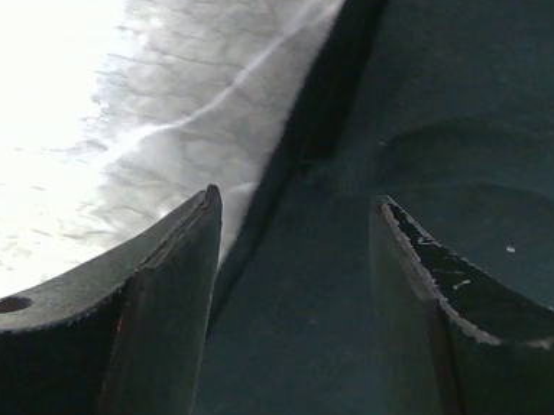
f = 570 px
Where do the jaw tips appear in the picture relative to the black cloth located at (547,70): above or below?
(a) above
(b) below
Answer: (b) below
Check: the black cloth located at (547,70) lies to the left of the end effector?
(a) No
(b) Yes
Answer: (a) No
